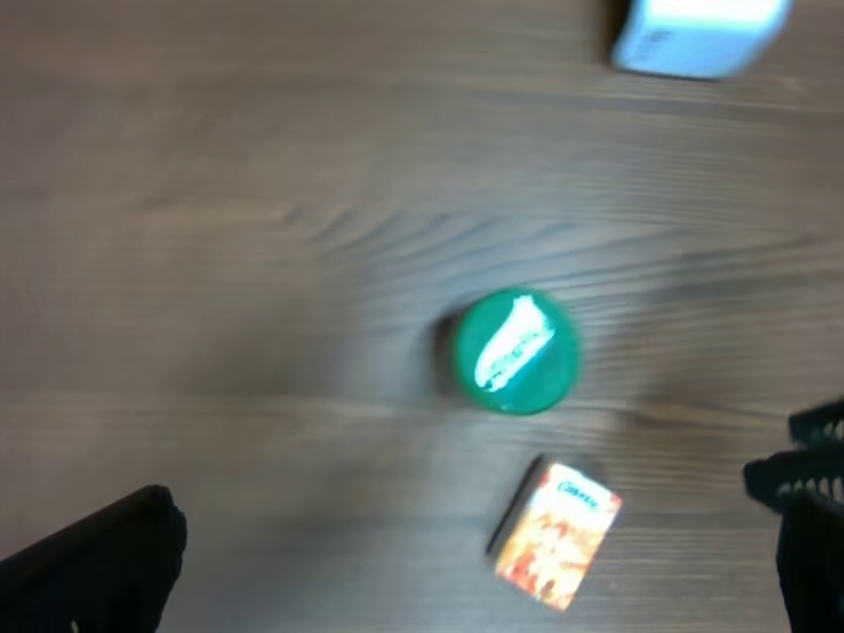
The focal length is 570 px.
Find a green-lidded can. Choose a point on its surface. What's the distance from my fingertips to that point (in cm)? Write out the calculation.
Where the fingertips would meet: pixel (453, 520), depth ≈ 9.5 cm
Green-lidded can: pixel (514, 343), depth ≈ 28.6 cm
Ahead = object depth − fingertip depth = 28.6 − 9.5 = 19.1 cm
Right of the fingertips ≈ 2.9 cm
Down from the fingertips ≈ -2.1 cm
Total distance = √(ahead² + right² + down²) = √(19.1² + 2.9² + (-2.1)²) = 19.4 cm
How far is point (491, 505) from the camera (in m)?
0.362
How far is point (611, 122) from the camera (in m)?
0.398
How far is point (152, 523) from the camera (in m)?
0.089
